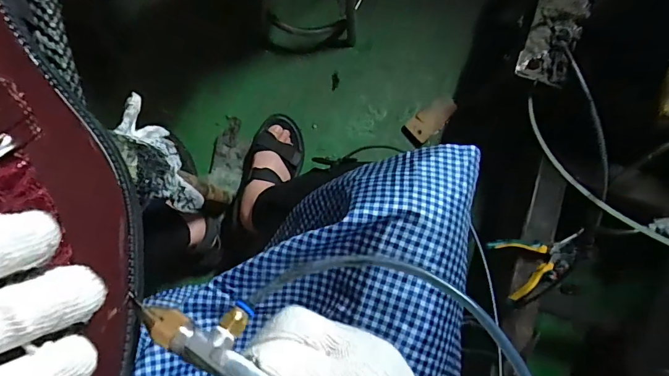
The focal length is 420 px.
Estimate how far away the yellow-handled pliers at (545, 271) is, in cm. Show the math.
Opposite edges: (486, 245), (583, 232)
Actual size across the view ≈ 16.4 cm
Size in pixels = √((583 − 486)² + (245 − 232)²) = 98 px
Depth = focal length × actual size ÷ size in pixels = 420 × 16.4 ÷ 98 = 70.3 cm
